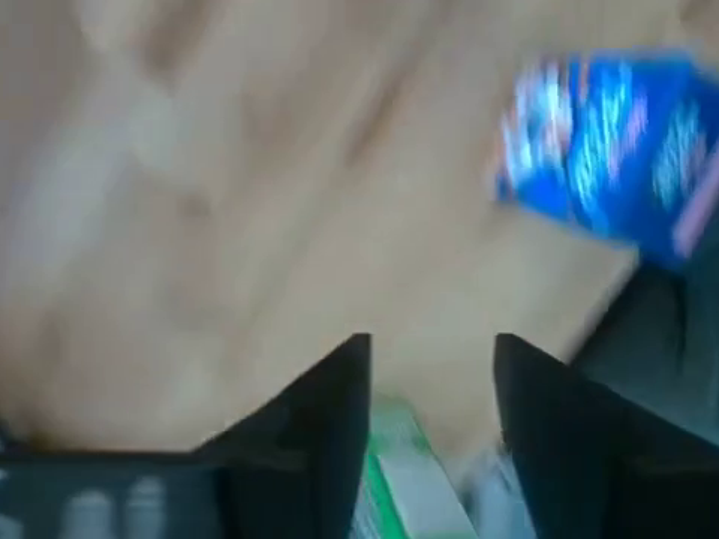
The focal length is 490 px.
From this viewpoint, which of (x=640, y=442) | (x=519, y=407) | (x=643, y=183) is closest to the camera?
(x=640, y=442)

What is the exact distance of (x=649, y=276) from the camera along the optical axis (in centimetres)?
34.8

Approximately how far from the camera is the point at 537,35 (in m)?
0.268

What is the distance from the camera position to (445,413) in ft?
1.158

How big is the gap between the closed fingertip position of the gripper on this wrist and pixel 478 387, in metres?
0.260

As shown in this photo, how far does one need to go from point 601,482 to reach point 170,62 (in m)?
0.251

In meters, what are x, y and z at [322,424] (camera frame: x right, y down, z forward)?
(-0.005, 0.021, 0.065)

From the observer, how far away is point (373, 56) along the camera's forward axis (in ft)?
0.840

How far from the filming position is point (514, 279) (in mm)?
323

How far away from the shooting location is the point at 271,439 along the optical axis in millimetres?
61

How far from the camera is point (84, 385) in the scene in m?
0.289

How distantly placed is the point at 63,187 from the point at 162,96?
0.220ft

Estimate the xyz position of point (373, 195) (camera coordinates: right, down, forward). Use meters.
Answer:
(0.009, -0.043, 0.283)

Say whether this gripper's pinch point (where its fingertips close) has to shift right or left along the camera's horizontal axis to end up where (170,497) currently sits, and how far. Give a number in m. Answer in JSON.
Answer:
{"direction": "left", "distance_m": 0.032}

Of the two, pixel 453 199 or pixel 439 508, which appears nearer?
pixel 439 508

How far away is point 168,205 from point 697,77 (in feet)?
0.804

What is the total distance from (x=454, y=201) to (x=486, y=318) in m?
0.088

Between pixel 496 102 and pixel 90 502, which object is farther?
pixel 496 102

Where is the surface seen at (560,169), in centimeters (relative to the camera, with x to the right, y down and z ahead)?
(9.3, -4.6, 21.7)

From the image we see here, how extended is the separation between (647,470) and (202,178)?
24.8cm

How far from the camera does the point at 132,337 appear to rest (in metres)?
0.284

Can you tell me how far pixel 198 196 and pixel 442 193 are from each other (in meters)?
0.138

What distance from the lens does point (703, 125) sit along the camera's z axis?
173 millimetres

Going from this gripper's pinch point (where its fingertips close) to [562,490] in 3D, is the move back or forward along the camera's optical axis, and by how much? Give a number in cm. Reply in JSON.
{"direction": "back", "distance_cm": 3.7}

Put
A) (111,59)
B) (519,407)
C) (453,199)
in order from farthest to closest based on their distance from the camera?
(453,199) > (111,59) > (519,407)

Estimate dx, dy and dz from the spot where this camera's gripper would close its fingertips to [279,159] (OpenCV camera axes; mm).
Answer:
(-61, -79, 157)
